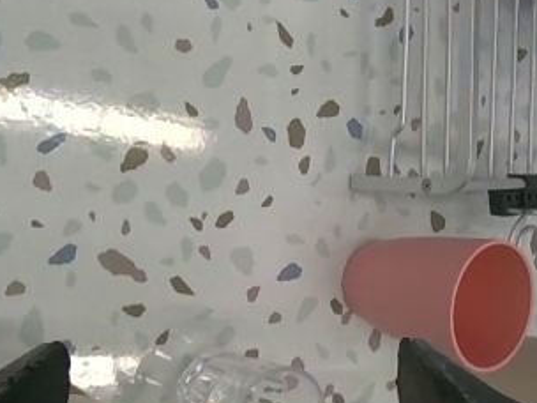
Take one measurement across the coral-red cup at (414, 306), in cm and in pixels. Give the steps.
True size ≈ 11.6 cm
Edges: (348, 306), (532, 306)
Size in the image = 532 − 348 = 184 px
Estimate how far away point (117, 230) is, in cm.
37.4
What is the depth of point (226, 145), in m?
0.409
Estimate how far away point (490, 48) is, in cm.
53.8
